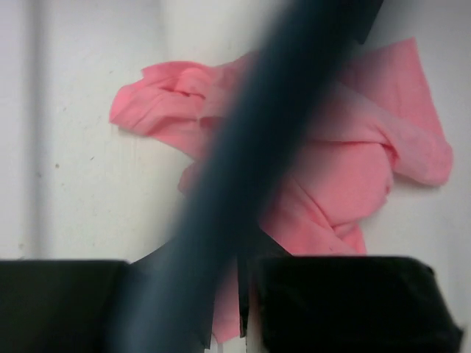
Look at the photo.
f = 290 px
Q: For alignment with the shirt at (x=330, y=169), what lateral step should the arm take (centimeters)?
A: right 8.9 centimeters
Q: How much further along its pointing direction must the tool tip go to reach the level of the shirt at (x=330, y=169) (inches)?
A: ~3.5 inches
